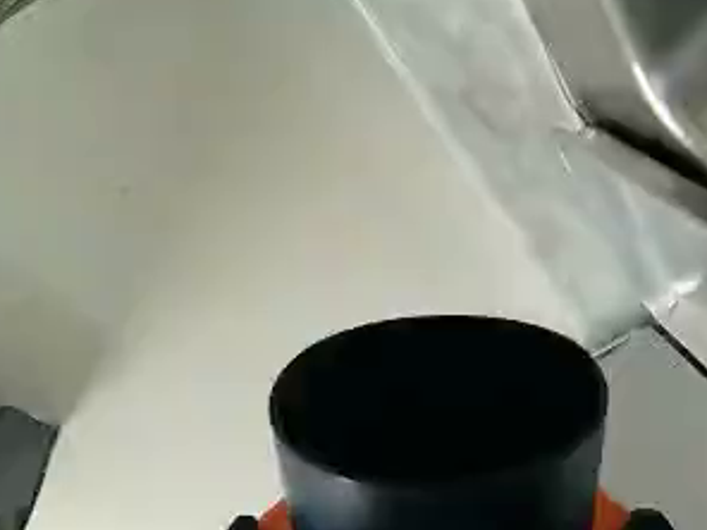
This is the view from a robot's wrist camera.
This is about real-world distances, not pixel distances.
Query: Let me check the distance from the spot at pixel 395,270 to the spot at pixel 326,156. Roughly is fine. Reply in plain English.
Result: Measured point to point, the spot at pixel 395,270 and the spot at pixel 326,156 are 0.12 metres apart.
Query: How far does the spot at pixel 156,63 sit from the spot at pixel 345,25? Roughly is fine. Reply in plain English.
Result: Taking depth into account, the spot at pixel 345,25 and the spot at pixel 156,63 are 0.13 metres apart.
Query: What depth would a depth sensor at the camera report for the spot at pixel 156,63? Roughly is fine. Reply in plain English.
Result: Measured from the camera, the spot at pixel 156,63 is 0.44 metres away.
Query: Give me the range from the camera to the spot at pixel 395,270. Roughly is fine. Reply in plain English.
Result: The depth of the spot at pixel 395,270 is 0.53 metres.
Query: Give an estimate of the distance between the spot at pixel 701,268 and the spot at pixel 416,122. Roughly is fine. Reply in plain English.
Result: The straight-line distance between the spot at pixel 701,268 and the spot at pixel 416,122 is 0.24 metres.
